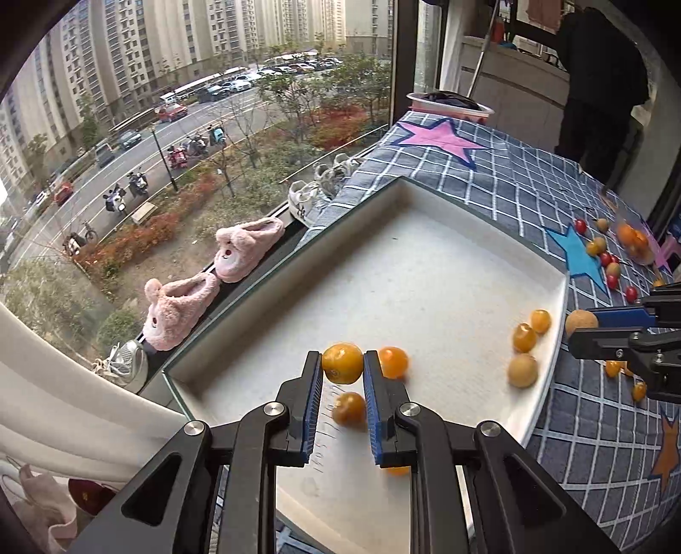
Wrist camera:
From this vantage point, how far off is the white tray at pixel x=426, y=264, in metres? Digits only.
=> 0.233
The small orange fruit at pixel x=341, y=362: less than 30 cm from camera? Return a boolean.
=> True
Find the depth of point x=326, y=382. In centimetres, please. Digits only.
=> 17.2
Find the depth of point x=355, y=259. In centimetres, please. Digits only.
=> 23.6
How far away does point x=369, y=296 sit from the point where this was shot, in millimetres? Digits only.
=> 213
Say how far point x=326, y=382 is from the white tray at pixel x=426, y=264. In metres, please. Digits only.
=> 0.137
